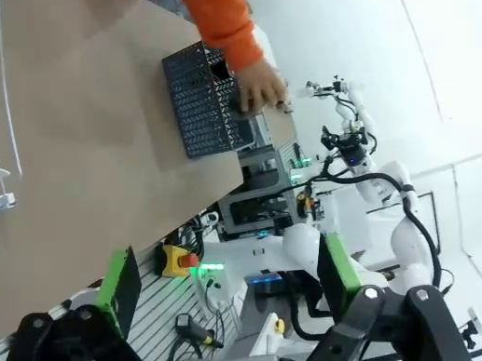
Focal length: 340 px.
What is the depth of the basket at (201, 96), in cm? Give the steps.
Actual span ~ 28.5 cm
Edges: (191, 46), (222, 152)
Span in the image = sqrt((222 - 191)**2 + (152 - 46)**2) = 110 px
Distance = focal length * actual span / span in the image = 340 * 28.5 / 110 = 88.1 cm
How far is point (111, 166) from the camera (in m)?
0.592
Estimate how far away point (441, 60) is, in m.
3.558
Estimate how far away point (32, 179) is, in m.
0.423
